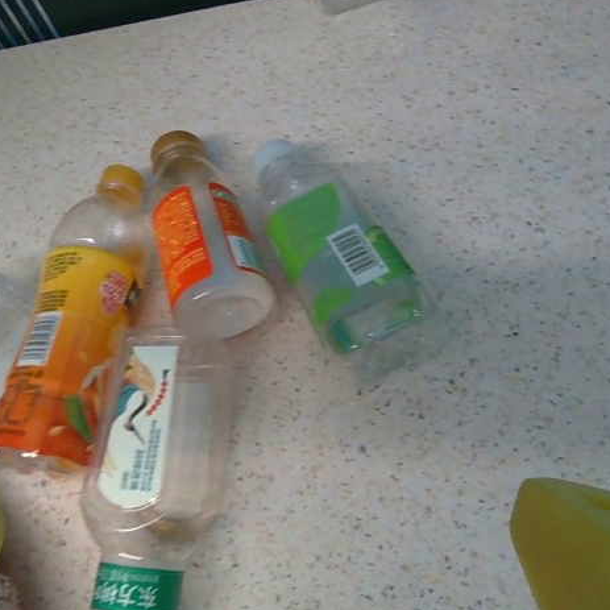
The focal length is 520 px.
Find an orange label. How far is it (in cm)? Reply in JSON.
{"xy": [44, 414], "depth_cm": 25.7}
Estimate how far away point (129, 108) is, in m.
0.453
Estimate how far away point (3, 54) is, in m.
0.560
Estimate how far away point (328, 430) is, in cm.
27.6
